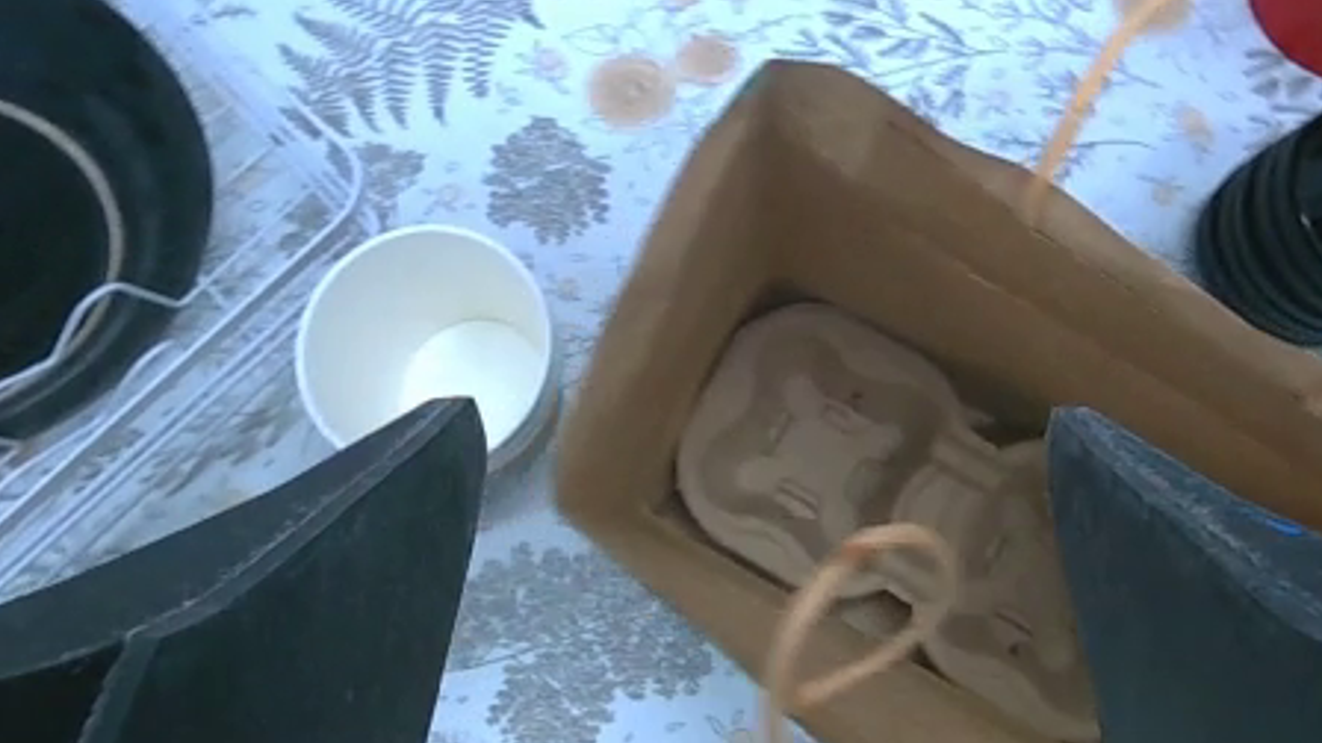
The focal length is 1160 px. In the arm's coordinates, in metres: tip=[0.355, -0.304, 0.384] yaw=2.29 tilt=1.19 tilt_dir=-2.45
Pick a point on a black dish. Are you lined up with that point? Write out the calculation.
Black dish: at (30, 157)
Spot straight below the gripper: (707, 596)
Offset right in the image ≈ -0.244 m
Offset up in the image ≈ 0.139 m
Image right, in the arm's axes = (cos(yaw), sin(yaw)) = (cos(2.29), sin(2.29)) = (-0.659, 0.752)
Image up, in the arm's axes = (-sin(yaw), cos(yaw)) = (-0.752, -0.659)
Move = offset right * image right + offset up * image up = -0.244 * (-0.659, 0.752) + 0.139 * (-0.752, -0.659) = (0.056, -0.275) m
Goal = tip + move = (0.355, -0.304) + (0.056, -0.275) = (0.411, -0.579) m
Distance to move = sqrt(0.056^2 + (-0.275)^2) = 0.281 m
Lined up (within 0.02 m)? 0.281 >= 0.02, so no
